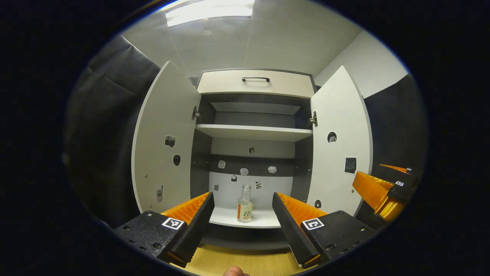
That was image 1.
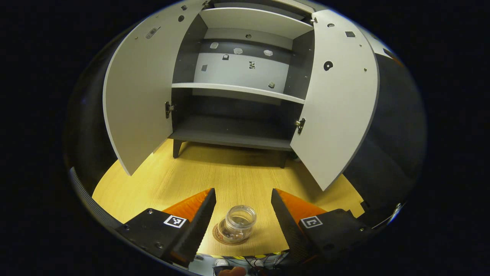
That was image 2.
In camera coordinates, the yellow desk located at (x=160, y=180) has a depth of 31.2 centimetres.
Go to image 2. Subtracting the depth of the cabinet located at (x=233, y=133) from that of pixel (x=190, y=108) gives 11.1 centimetres.
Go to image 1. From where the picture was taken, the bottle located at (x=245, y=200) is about 40.4 centimetres away.
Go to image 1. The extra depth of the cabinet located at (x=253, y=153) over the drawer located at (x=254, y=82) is 20.5 centimetres.
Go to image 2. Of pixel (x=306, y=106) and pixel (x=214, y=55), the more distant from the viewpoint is pixel (x=214, y=55).
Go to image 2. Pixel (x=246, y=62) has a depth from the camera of 49.6 centimetres.
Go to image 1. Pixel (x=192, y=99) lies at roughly 42.2 centimetres from the camera.
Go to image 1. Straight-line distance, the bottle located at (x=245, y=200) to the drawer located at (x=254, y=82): 52.6 centimetres.
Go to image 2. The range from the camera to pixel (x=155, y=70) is 19.2 centimetres.
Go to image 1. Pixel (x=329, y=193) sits 25.0 centimetres from the camera.
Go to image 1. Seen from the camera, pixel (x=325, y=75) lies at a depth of 140.9 centimetres.
